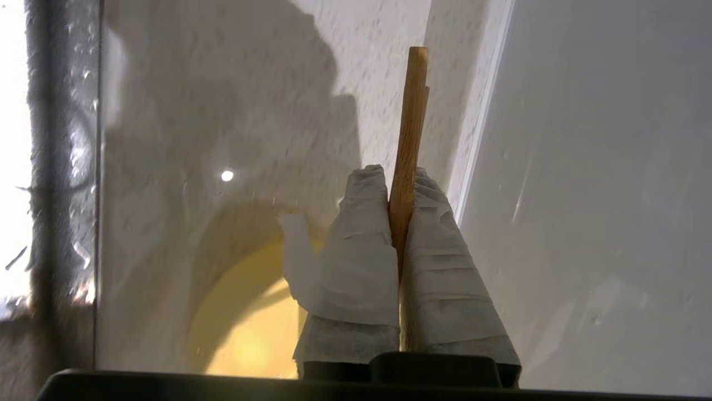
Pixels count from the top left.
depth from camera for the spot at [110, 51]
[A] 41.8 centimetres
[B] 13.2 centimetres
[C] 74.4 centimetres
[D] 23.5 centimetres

B

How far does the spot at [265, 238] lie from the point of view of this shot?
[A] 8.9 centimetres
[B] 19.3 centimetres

B

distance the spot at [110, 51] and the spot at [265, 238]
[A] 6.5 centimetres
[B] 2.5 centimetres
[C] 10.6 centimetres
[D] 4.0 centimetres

C

